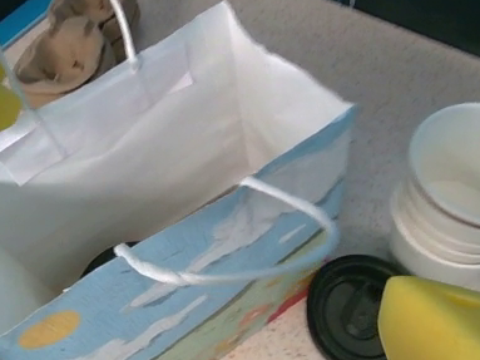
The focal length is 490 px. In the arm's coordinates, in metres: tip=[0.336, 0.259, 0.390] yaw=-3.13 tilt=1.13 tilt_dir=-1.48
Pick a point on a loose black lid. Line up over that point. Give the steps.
Loose black lid: pixel (347, 309)
Spot straight below the gripper: below the image
Offset right in the image ≈ 0.084 m
Offset up in the image ≈ 0.093 m
Image right, in the arm's axes = (cos(yaw), sin(yaw)) = (cos(-3.13), sin(-3.13)) = (-1.000, -0.012)
Image up, in the arm's axes = (-sin(yaw), cos(yaw)) = (0.012, -1.000)
Move = offset right · image right + offset up · image up = 0.084 · (-1.000, -0.012) + 0.093 · (0.012, -1.000) = (-0.083, -0.094) m
Goal = tip + move = (0.336, 0.259) + (-0.083, -0.094) = (0.253, 0.165) m
Length of the move = √((-0.083)² + (-0.094)²) = 0.125 m
Lined up before moving (within 0.02 m)? 0.125 ≥ 0.02, so no
